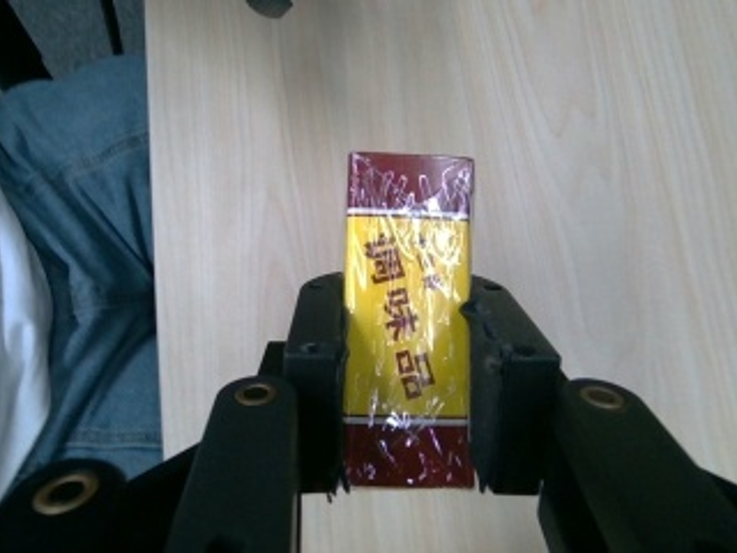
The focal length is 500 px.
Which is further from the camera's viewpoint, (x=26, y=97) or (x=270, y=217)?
(x=26, y=97)

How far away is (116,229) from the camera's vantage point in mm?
403

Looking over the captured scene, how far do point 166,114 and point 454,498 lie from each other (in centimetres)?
26.9

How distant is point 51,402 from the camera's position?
1.131 ft

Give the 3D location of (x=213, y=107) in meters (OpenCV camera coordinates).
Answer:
(-0.093, -0.101, 0.295)

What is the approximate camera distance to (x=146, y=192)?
399mm

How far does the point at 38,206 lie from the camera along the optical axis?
372 millimetres

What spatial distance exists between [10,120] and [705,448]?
52.4 centimetres

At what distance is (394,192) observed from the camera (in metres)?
0.095

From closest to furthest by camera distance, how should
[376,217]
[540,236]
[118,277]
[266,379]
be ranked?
[266,379] → [376,217] → [540,236] → [118,277]

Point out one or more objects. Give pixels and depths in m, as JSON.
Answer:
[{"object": "box", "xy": [408, 194], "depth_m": 0.095}]

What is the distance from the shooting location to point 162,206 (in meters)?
0.285

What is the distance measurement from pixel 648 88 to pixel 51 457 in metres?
0.453

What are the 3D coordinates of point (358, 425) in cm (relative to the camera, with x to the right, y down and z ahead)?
(-0.2, 2.7, 9.0)

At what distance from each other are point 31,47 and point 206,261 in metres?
0.385

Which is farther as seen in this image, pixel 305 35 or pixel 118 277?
pixel 118 277

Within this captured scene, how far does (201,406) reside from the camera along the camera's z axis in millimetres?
264

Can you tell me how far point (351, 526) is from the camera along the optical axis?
0.252 meters
